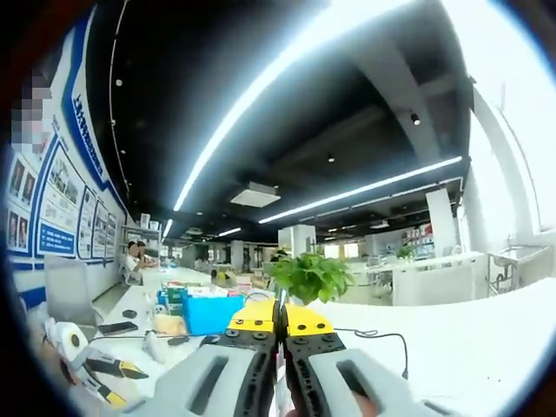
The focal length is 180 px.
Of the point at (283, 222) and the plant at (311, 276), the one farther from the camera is the point at (283, 222).
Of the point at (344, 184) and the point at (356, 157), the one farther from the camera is the point at (344, 184).
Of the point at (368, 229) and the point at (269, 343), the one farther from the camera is the point at (368, 229).
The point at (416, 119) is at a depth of 6.0 feet.
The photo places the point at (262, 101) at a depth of 6.4 feet.
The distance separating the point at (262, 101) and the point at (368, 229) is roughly 14.3 feet.
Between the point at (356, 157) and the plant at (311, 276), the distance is 9.3 feet.
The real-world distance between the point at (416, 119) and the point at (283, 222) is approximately 14.3 feet.
